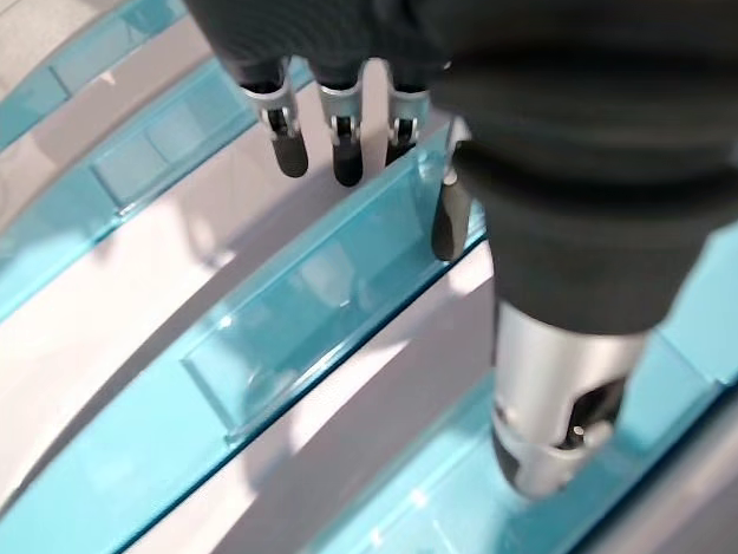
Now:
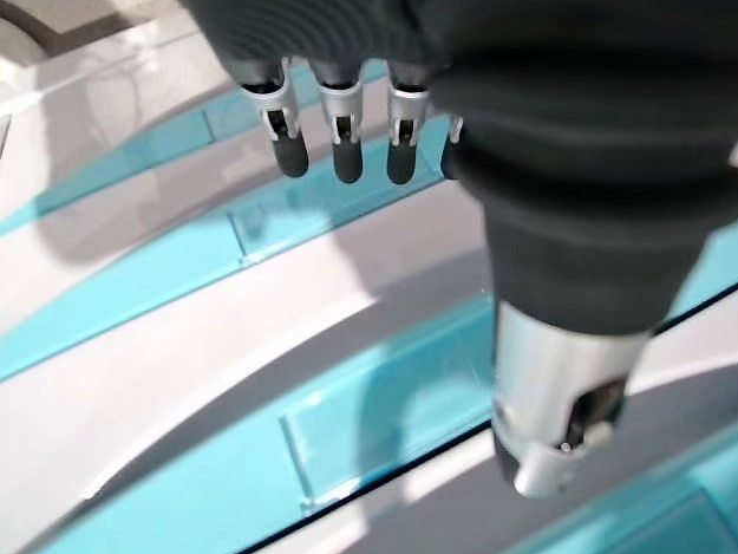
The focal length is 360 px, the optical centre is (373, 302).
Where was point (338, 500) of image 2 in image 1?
[266, 421]
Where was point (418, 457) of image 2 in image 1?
[340, 359]
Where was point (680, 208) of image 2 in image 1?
on the gripper
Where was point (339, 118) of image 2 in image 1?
on the gripper
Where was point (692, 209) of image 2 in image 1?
on the gripper
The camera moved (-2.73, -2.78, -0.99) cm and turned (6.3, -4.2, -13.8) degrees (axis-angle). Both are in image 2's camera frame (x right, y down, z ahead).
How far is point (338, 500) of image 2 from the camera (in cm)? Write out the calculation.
Match in image 1: (266, 421)
Lens distortion: small
Without the rotation = (266, 421) rotated by (-6.3, 4.2, 13.8) degrees = (260, 436)
Shift in x = 260 - 338 = -78 px
Pixels from centre = 260 - 373 = -113 px
Depth = (focal length × move right - pixels from centre × move ahead) / shift = (360 × (-2.73) - (-113) × (-0.99)) / (-78) = (-982.8 - 111.87) / (-78) = -1094.67 / (-78) = 14.0 cm
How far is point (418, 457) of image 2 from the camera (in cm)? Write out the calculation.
Match in image 1: (340, 359)
Lens distortion: small
Without the rotation = (340, 359) rotated by (-6.3, 4.2, 13.8) degrees = (348, 393)
Shift in x = 348 - 418 = -70 px
Pixels from centre = 348 - 373 = -25 px
Depth = (focal length × move right - pixels from centre × move ahead) / shift = (360 × (-2.73) - (-25) × (-0.99)) / (-70) = (-982.8 - 24.75) / (-70) = -1007.55 / (-70) = 14.4 cm
